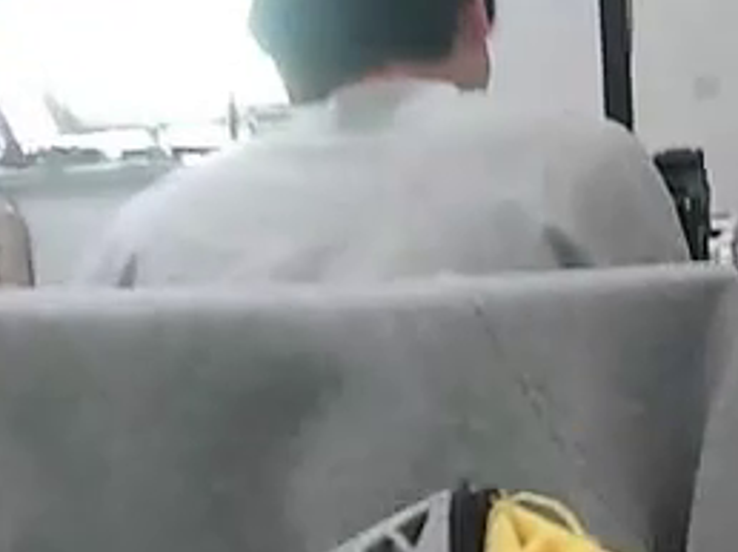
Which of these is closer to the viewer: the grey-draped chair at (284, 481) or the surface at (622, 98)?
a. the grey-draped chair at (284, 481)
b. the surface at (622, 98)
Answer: a
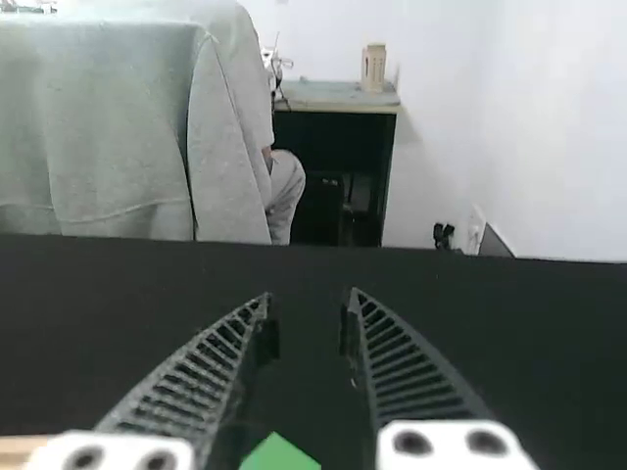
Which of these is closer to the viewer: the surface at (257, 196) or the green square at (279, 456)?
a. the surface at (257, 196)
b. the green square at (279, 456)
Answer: b
